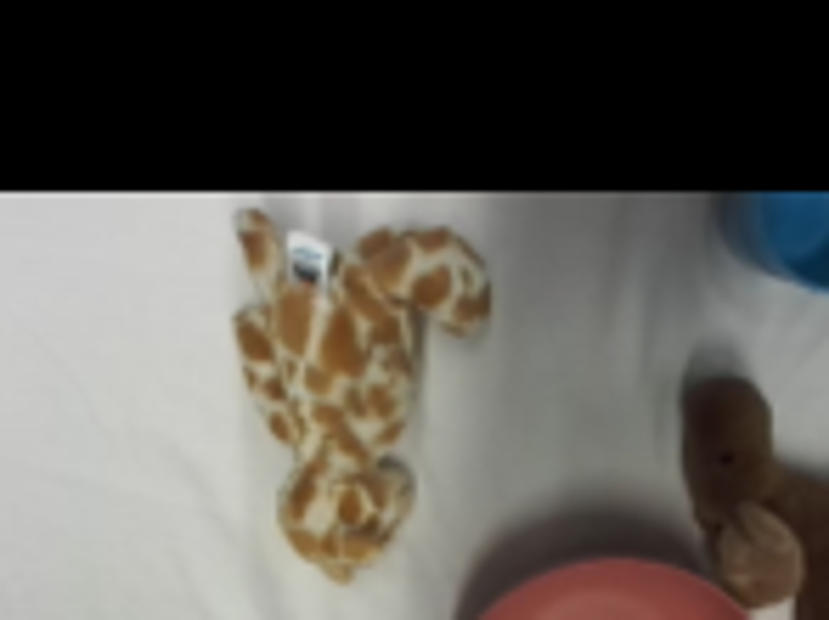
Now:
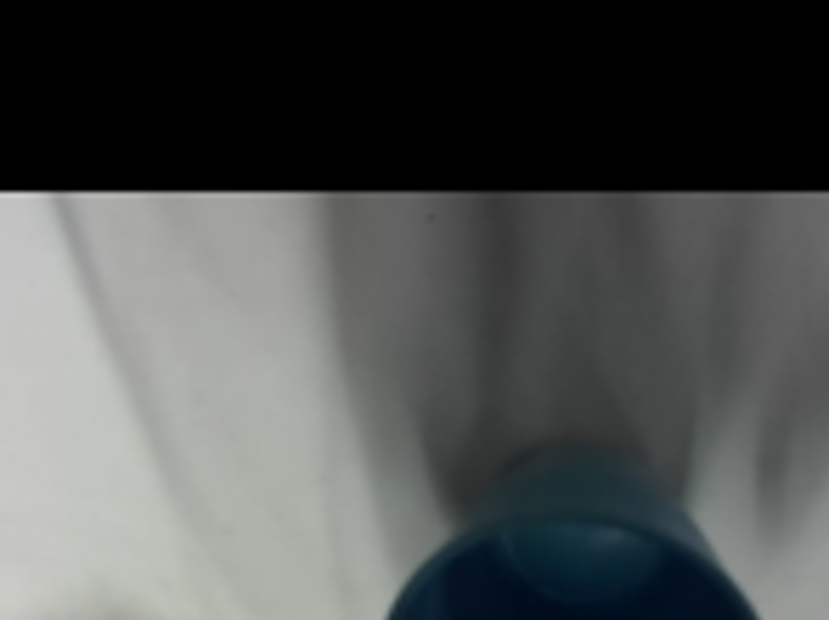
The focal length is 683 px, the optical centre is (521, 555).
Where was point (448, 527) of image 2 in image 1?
[695, 200]
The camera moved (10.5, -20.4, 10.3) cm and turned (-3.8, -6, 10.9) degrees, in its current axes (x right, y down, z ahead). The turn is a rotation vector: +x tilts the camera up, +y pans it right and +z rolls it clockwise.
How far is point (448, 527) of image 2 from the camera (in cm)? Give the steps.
Match in image 1: (695, 200)
Lens distortion: small
With the camera's turn undone = (695, 200) rotated by (3.8, 6, -10.9) degrees = (701, 93)
Disparity in y = 93 - 527 = -434 px
Pixels from centre = 93 - 555 = -462 px
Depth = (focal length · move down - pixels from centre · move ahead) / disparity = (683 · (-20.4) - (-462) · 10.3) / (-434) = (-13933.2 - (-4758.6)) / (-434) = -9174.6 / (-434) = 21.1 cm
